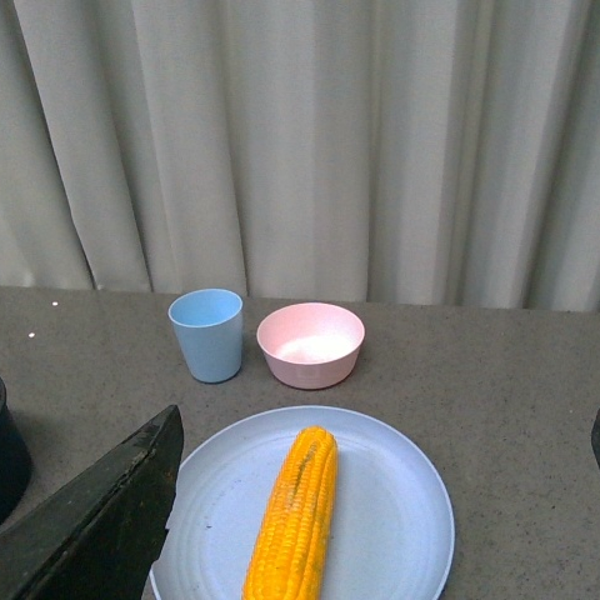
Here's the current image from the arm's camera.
Operator: What is the distance between the camera and the corn near 288,563? Roughly is fine. Reply in plain English.
Robot: It's about 31 centimetres away.
Operator: Is the corn near 288,563 left or right of the gripper, and by how much? Roughly is fine. Reply in plain English.
Robot: Roughly 4 centimetres to the left for the corn near 288,563.
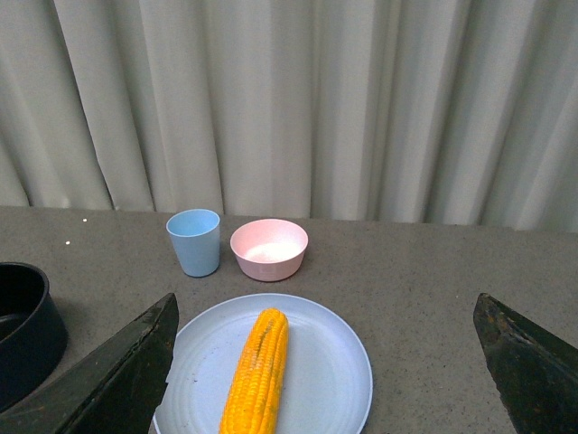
Operator: What is the distance between the camera and the corn near 251,406? Roughly is fine. Reply in plain English.
Robot: It's about 31 centimetres away.
Operator: Is the corn near 251,406 left or right of the gripper, and by how much? Roughly is fine. Reply in plain English.
Robot: Roughly 4 centimetres to the left for the corn near 251,406.
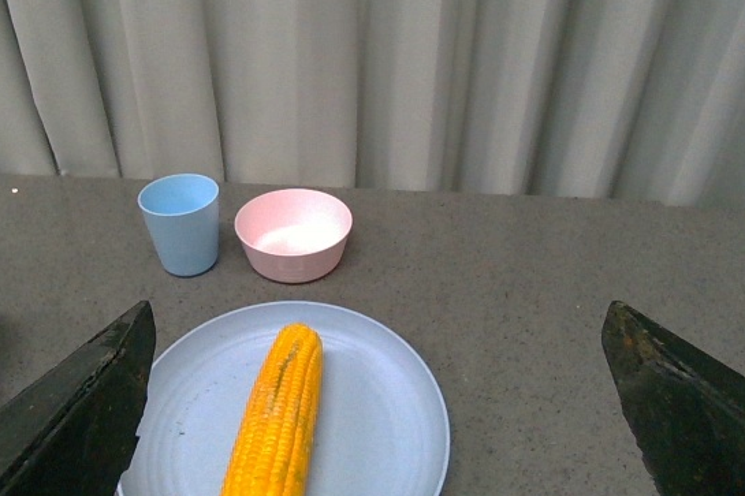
Operator: What is the distance between the camera and the corn near 265,476? Roughly is fine. Reply in plain English.
Robot: It's about 31 centimetres away.
Operator: Is the corn near 265,476 left or right of the gripper, and by how much? Roughly is fine. Reply in plain English.
Robot: Roughly 4 centimetres to the left for the corn near 265,476.
